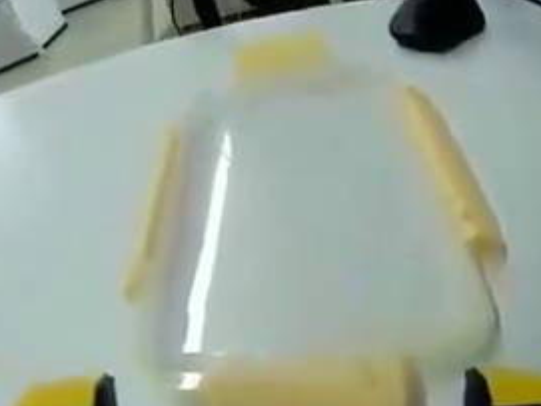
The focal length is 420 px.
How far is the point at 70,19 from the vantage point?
3.941 metres

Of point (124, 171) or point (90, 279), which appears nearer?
point (90, 279)

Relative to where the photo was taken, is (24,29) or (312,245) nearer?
(312,245)

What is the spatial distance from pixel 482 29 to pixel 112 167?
0.994 ft

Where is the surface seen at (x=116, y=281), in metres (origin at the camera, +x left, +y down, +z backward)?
(0.077, 0.039, -0.198)

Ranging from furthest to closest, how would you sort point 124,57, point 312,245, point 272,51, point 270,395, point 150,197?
point 124,57, point 272,51, point 150,197, point 312,245, point 270,395

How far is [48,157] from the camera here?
1.007 feet

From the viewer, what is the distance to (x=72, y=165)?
0.286 metres

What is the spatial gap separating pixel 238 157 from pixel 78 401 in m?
0.174

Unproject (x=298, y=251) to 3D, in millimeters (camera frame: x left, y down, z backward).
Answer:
(-12, 21, -187)

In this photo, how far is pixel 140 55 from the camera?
40.9 centimetres

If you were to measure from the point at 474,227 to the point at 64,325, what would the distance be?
194 millimetres

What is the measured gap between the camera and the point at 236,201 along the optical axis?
0.717 ft

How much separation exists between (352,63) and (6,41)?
12.969 ft

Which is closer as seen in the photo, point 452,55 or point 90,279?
point 90,279

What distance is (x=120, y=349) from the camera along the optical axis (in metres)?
0.170

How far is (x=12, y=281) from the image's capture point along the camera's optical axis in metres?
0.215

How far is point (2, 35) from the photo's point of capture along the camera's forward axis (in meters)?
3.027

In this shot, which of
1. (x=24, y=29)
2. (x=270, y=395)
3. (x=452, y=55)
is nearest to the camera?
(x=270, y=395)

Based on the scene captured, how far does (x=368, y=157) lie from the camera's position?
21.9 centimetres

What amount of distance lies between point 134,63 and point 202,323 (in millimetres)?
315

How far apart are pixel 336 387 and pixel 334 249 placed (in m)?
0.071

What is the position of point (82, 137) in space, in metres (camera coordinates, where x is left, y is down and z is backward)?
(0.152, -0.052, -0.313)
